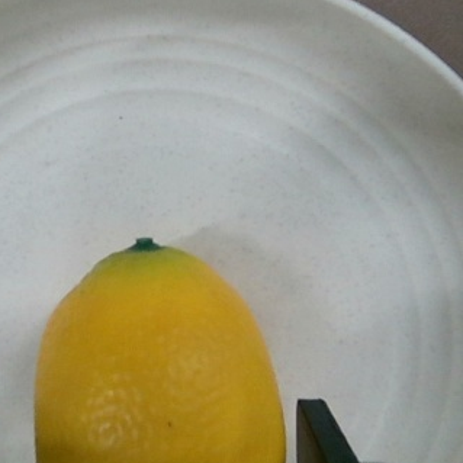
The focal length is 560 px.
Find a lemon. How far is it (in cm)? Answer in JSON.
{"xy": [156, 407], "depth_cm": 11.5}
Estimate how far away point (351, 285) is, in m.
0.167
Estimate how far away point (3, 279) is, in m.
0.173
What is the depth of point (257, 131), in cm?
16.3
